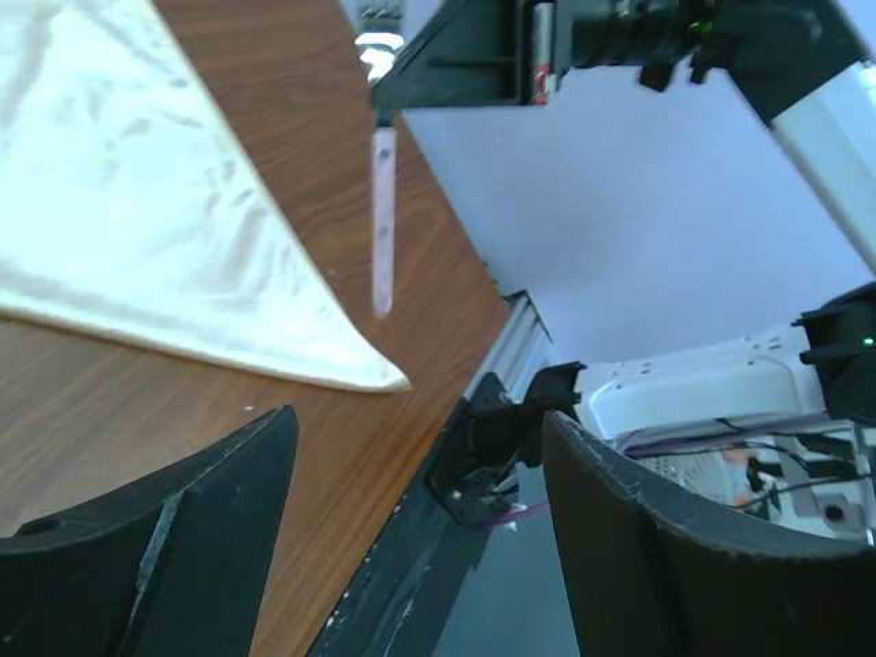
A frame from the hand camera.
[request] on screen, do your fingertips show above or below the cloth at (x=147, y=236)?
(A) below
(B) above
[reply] (A) below
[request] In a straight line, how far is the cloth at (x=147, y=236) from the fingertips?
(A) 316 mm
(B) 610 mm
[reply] (A) 316 mm
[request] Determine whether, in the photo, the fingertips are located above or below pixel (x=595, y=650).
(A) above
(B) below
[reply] (A) above
